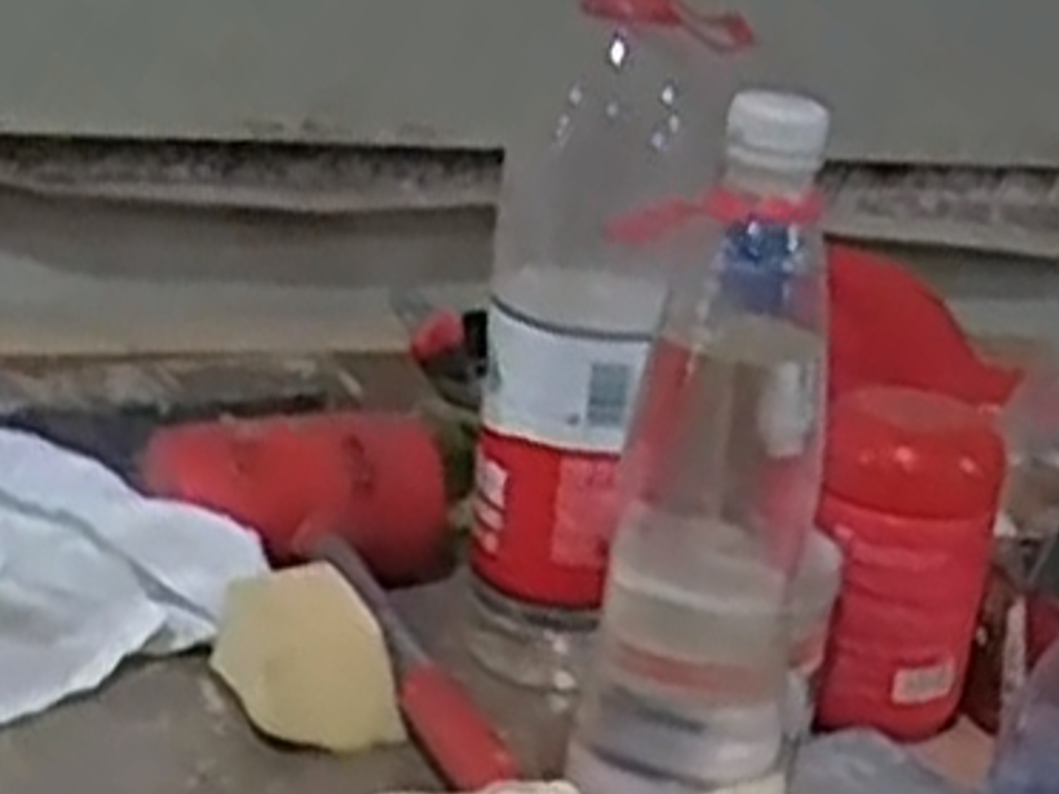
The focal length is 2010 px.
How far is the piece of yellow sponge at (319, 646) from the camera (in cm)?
83.4
